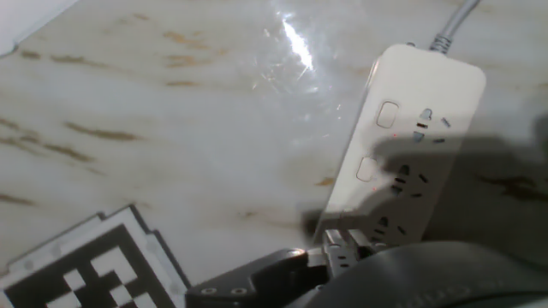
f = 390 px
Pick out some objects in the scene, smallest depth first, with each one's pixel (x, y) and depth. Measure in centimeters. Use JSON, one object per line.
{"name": "white power strip", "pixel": [419, 107], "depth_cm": 27.7}
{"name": "white object", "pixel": [388, 113], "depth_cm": 28.0}
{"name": "white object", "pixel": [367, 167], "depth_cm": 28.9}
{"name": "black and white marker board", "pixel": [114, 261], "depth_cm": 35.4}

